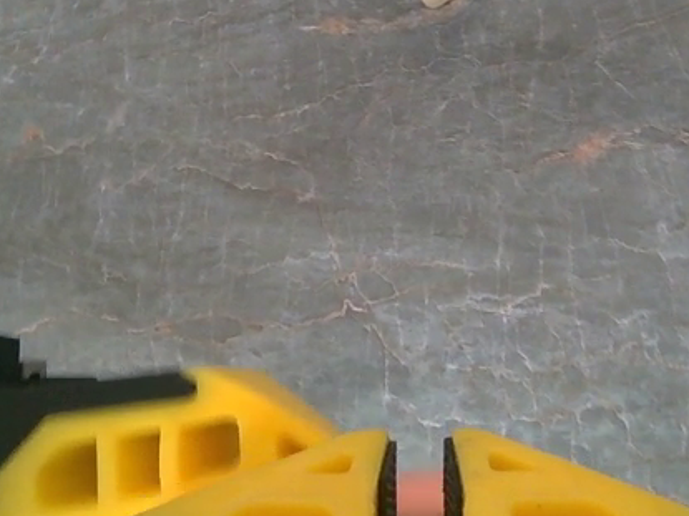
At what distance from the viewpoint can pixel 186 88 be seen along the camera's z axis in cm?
42.0

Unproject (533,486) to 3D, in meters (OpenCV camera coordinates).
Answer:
(0.021, 0.025, 0.071)

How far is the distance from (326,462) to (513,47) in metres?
0.295

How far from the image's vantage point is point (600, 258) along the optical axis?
0.995 ft

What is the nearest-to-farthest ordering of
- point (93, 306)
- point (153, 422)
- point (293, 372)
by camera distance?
point (153, 422) → point (293, 372) → point (93, 306)

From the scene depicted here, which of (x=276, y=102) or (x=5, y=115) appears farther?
(x=5, y=115)

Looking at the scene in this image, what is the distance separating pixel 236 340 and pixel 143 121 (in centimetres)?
15.9

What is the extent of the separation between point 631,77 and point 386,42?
0.136 metres

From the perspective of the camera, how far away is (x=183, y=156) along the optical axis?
417 mm

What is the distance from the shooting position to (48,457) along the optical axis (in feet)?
0.395

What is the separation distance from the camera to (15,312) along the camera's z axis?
0.468 metres

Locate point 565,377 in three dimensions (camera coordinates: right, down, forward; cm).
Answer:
(10.7, 5.8, 30.7)

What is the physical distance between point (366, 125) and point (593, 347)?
0.170 meters

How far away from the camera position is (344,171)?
367 mm

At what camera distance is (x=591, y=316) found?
0.303 m

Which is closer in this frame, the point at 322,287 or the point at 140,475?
the point at 140,475

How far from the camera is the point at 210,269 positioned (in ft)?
1.317

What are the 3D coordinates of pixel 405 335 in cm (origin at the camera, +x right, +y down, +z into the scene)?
(3.3, 4.1, 34.4)

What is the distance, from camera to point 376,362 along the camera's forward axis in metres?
0.350

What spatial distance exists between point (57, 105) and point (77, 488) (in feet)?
1.325

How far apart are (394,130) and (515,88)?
0.229 ft

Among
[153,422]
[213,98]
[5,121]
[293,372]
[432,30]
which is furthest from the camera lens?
[5,121]
